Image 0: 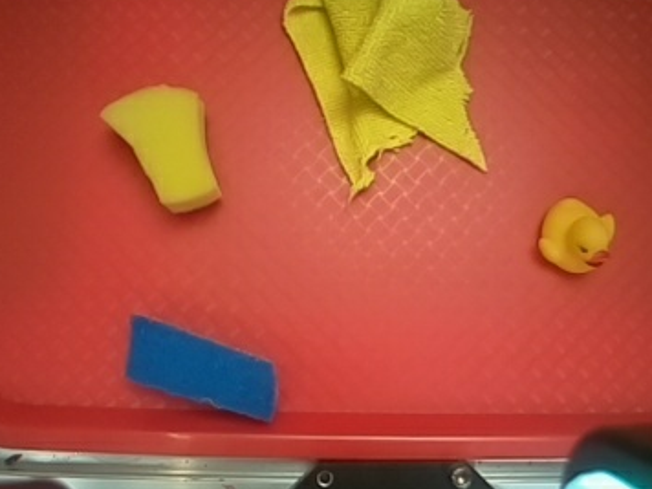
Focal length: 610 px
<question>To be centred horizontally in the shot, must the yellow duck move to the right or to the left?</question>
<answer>Left.</answer>
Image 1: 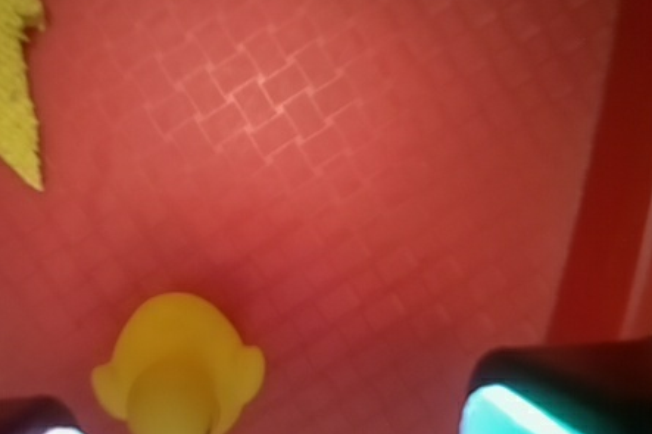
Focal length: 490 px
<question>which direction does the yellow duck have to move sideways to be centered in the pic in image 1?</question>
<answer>Right.</answer>
